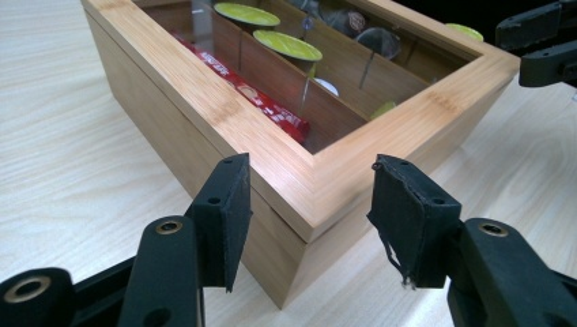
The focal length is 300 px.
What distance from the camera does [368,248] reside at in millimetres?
193

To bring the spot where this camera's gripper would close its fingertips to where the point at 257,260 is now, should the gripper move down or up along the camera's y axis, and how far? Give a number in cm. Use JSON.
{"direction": "down", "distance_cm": 4.2}

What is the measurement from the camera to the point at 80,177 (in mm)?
199

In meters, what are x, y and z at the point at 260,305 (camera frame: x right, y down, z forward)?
(-0.015, 0.077, 0.160)

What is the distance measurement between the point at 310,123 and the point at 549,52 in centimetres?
15.6

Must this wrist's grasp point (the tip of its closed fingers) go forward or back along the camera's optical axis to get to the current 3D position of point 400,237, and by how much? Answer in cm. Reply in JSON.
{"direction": "back", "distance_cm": 3.2}

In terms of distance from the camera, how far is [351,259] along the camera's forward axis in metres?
0.19

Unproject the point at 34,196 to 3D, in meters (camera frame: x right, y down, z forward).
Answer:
(-0.160, 0.021, 0.184)

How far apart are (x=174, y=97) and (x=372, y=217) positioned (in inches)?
4.15

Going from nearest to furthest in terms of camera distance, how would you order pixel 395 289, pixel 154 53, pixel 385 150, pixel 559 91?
pixel 385 150
pixel 154 53
pixel 395 289
pixel 559 91

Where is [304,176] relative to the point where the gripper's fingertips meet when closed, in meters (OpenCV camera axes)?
(-0.004, -0.003, -0.002)

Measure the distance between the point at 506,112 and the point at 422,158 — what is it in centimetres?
24.9

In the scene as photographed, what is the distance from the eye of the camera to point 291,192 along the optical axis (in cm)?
10.6

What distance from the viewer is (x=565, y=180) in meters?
0.27

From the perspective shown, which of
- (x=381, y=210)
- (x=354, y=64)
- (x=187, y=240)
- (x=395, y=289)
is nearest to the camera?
(x=187, y=240)

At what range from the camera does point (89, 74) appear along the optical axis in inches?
10.88

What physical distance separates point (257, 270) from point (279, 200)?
0.229 ft

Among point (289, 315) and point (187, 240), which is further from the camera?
point (289, 315)

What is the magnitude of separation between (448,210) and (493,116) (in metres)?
0.32

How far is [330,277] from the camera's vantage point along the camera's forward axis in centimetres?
17.7

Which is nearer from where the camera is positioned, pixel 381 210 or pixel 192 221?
pixel 192 221

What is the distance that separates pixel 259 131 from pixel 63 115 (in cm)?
20.3

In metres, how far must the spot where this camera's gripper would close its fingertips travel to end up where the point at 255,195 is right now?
0.02

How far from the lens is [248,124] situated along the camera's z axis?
5.02 inches

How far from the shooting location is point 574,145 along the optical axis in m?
0.31

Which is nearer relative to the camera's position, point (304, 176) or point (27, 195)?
point (304, 176)

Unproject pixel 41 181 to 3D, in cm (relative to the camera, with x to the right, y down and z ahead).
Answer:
(-16.2, 1.2, 19.2)
